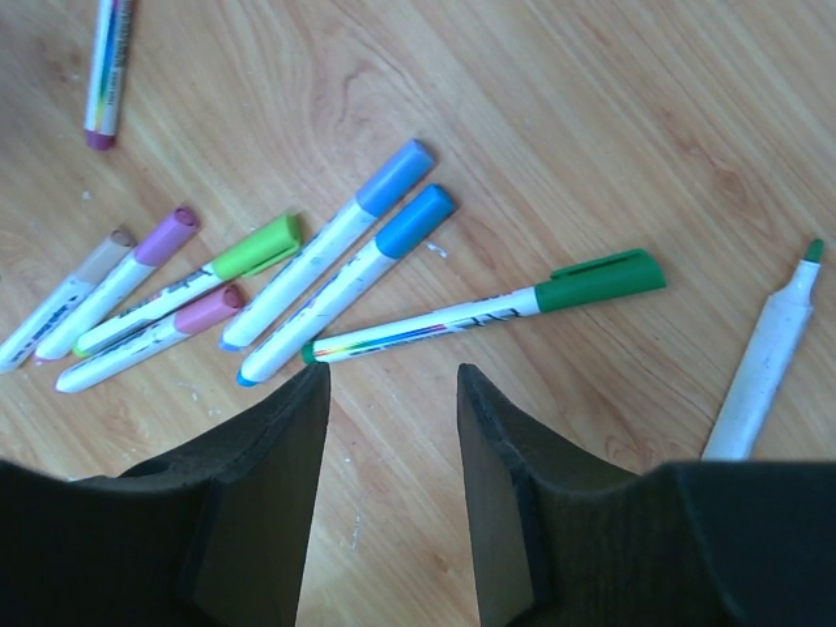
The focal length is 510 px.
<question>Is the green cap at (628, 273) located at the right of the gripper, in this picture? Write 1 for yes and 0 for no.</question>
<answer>1</answer>
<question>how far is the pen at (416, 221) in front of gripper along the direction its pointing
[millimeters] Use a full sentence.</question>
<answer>To be level with the pen at (416, 221), the gripper must still advance 62mm.</answer>
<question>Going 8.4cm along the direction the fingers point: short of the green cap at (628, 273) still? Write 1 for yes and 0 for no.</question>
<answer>0</answer>
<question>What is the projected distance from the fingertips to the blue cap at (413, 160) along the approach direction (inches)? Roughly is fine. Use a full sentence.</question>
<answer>Along the gripper's pointing direction, the blue cap at (413, 160) lies ahead of the fingertips by 3in.</answer>
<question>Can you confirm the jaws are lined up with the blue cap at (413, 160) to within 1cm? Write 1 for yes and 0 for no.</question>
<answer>0</answer>
